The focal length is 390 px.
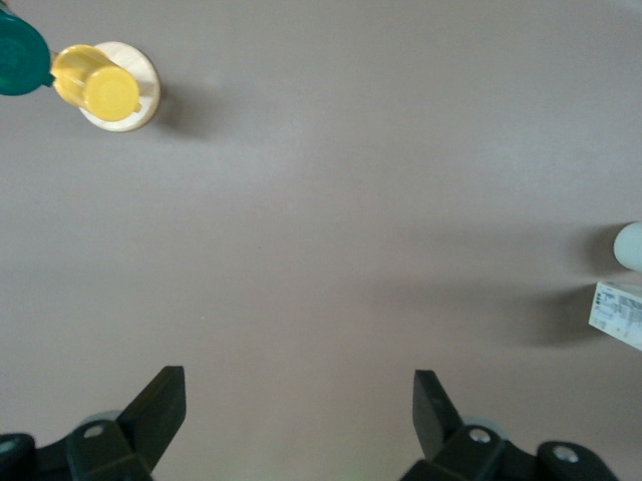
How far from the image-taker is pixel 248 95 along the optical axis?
0.593 m

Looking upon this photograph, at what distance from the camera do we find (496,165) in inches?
23.33

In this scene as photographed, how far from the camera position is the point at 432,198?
0.605 metres

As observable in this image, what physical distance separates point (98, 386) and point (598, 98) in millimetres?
939

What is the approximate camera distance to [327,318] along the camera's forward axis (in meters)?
0.644

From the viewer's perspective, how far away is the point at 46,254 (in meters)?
0.648

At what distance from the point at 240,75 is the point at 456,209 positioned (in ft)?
1.287

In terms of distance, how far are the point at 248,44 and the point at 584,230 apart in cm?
59.1

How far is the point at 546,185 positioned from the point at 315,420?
0.540m

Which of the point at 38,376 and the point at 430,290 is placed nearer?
the point at 430,290

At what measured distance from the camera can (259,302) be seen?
2.117ft

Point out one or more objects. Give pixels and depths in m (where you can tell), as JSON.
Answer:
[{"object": "carton", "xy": [617, 314], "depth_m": 0.564}, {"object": "mug", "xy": [630, 246]}]

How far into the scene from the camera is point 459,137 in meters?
0.589

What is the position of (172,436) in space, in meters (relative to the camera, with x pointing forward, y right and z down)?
(0.139, -0.055, 0.069)

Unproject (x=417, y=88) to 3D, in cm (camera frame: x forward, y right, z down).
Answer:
(58.0, 14.0, -23.4)

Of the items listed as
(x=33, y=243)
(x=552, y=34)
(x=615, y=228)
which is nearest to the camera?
(x=552, y=34)

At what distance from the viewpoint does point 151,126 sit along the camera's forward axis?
0.608m

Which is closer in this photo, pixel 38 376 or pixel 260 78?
pixel 260 78
